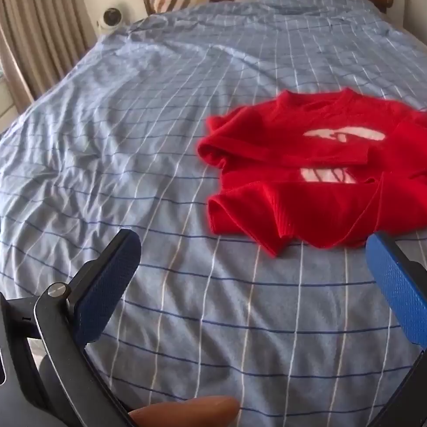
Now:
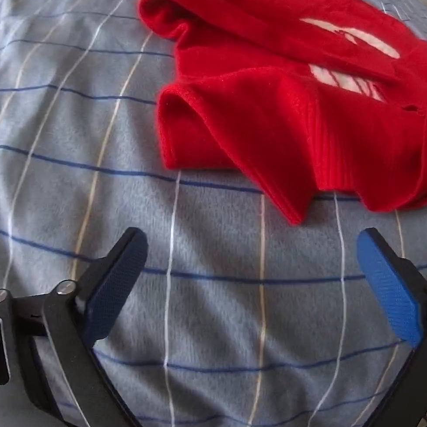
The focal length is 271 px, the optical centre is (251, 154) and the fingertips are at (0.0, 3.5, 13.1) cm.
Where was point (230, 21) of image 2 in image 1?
[249, 153]
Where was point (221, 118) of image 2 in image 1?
[235, 210]
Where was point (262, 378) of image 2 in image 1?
[248, 334]
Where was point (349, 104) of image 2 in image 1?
[310, 191]
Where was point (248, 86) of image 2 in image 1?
[248, 193]
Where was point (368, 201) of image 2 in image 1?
[314, 244]
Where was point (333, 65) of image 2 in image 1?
[315, 165]
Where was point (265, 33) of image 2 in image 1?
[271, 155]
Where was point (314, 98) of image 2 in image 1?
[279, 193]
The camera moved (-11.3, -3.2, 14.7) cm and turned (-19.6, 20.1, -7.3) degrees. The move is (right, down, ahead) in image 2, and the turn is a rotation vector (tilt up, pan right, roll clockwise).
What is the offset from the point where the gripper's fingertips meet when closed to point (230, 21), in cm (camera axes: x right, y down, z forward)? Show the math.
In image 1: (249, 153)
Lens distortion: noticeable, but triangulation still works here
Without the rotation = (249, 153) rotated by (19.6, -20.1, 7.3) degrees = (152, 45)
Parallax in x = 152 - 230 = -78 px
Pixels from centre = 152 - 251 = -99 px
Depth = (focal length * move right - pixels from centre * move ahead) / parallax = (271 * (-11.3) - (-99) * 14.7) / (-78) = (-3062.3 - (-1455.3)) / (-78) = -1607 / (-78) = 20.6 cm
Right of the camera: about -1.7 cm
Down from the camera: about -11.2 cm
Offset = (right, down, depth) - fingertips = (-1.7, -11.2, 20.6) - (0.0, 3.5, 13.1) = (-1.7, -14.7, 7.5) cm
Is that point where the fingertips would close? no
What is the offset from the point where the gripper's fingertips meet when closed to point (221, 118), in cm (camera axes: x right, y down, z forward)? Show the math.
In image 1: (235, 210)
Lens distortion: small
Without the rotation = (235, 210) rotated by (19.6, -20.1, 7.3) degrees = (132, 107)
Parallax in x = 132 - 221 = -89 px
Pixels from centre = 132 - 251 = -119 px
Depth = (focal length * move right - pixels from centre * move ahead) / parallax = (271 * (-11.3) - (-119) * 14.7) / (-89) = (-3062.3 - (-1749.3)) / (-89) = -1313 / (-89) = 14.8 cm
Right of the camera = (x - centre x) * depth / focal length = (221 - 251) * 14.8 / 271 = -1.6 cm
Down from the camera = (y - centre y) * depth / focal length = (118 - 154) * 14.8 / 271 = -2.0 cm
Offset = (right, down, depth) - fingertips = (-1.6, -2.0, 14.8) - (0.0, 3.5, 13.1) = (-1.6, -5.5, 1.7) cm
Is that point where the fingertips would close? no
